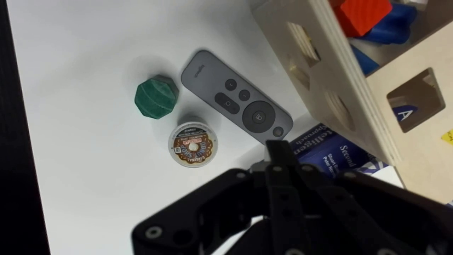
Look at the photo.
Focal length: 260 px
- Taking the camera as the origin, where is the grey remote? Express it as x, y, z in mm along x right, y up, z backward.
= [-20, 55, -287]
